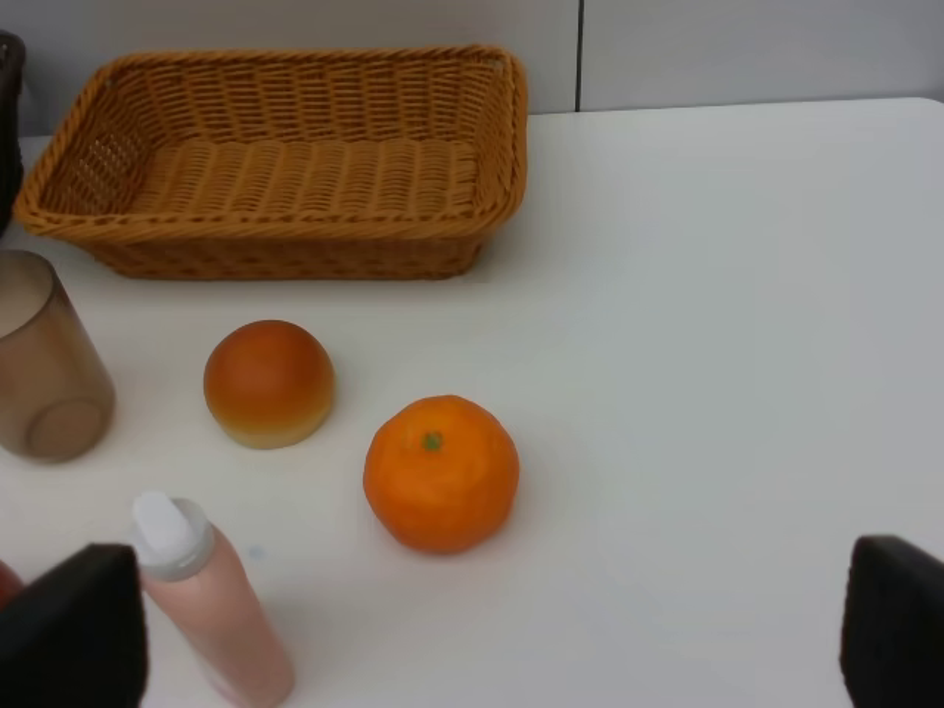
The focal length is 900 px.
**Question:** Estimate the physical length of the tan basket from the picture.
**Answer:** 29.9 centimeters

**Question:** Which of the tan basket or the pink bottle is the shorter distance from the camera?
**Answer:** the pink bottle

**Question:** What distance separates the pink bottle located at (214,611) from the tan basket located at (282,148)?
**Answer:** 40.9 centimeters

